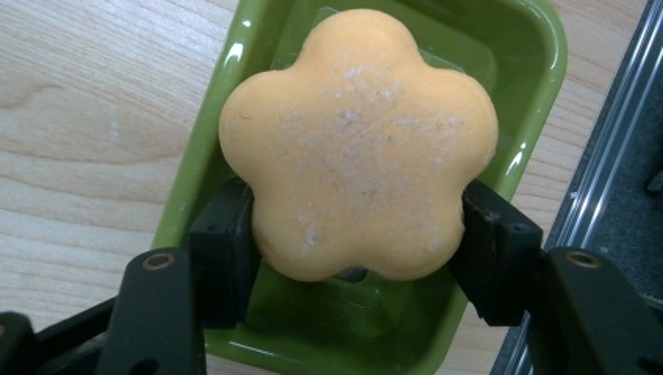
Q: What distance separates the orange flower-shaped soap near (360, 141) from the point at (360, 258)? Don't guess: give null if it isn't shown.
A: roughly 0.027 metres
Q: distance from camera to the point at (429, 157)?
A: Close to 0.073 metres.
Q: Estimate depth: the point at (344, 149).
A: Maybe 0.073 metres.
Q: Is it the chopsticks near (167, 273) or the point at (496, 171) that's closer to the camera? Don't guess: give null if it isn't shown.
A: null
